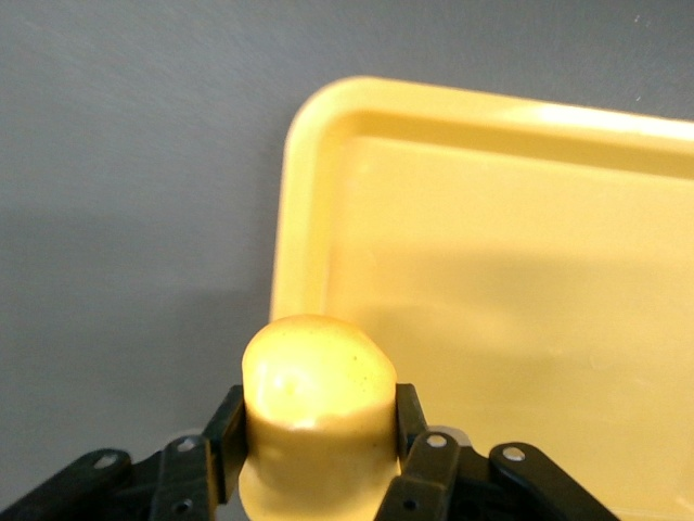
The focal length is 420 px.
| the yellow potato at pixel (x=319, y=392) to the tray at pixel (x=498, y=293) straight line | 14.6 cm |
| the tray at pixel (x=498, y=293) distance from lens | 24.1 cm |
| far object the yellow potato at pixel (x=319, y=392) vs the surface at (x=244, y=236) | the surface at (x=244, y=236) |
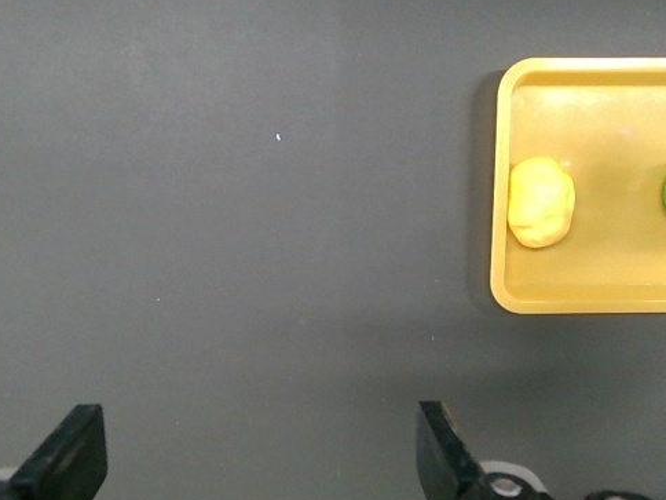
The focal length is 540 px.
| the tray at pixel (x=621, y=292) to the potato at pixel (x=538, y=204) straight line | 15.0 cm |
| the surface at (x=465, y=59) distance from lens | 56.4 cm |
